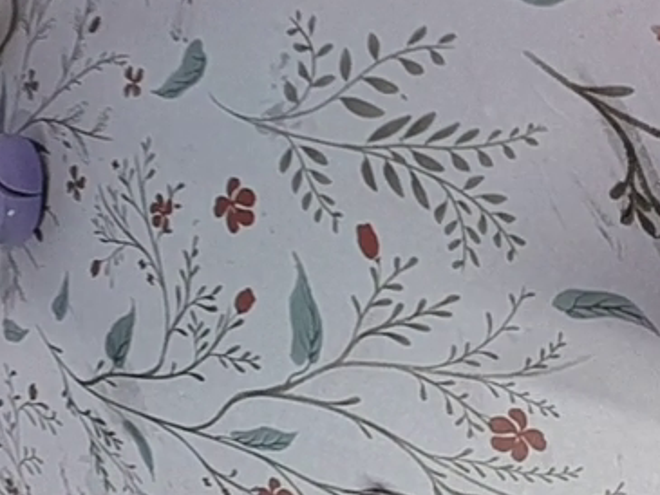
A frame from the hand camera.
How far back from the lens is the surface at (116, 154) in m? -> Roughly 0.221 m
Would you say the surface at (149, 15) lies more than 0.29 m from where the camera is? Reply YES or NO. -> NO
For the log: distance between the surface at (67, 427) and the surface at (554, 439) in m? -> Roughly 0.225 m
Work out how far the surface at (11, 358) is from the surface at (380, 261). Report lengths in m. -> Roughly 0.235 m
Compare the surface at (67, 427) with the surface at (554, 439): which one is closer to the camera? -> The surface at (554, 439)
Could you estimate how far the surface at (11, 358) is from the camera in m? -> Roughly 0.296 m
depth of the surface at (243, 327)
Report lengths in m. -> Roughly 0.191 m
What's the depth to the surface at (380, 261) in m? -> Roughly 0.159 m
